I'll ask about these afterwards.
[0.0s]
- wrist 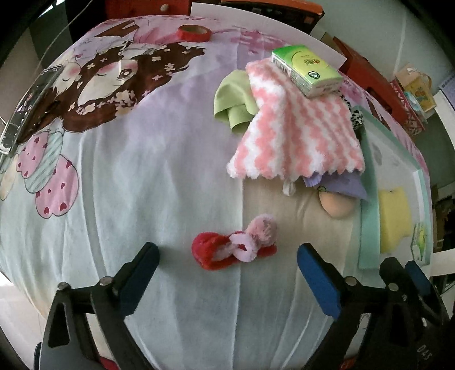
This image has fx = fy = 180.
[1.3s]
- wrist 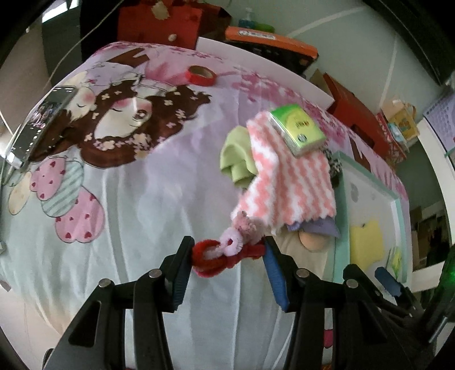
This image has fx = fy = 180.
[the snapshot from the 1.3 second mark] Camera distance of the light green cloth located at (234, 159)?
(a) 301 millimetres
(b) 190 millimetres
b

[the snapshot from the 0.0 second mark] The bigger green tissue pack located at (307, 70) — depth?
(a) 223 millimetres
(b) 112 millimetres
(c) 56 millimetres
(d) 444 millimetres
b

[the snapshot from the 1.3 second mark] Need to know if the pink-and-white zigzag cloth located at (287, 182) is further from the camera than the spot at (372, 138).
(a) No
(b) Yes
a

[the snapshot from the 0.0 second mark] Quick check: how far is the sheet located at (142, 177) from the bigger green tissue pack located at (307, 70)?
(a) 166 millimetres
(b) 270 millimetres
a

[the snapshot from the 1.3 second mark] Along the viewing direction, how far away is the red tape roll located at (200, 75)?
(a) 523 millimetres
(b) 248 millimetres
b

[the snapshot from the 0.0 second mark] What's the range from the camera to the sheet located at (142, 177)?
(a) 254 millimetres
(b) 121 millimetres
b

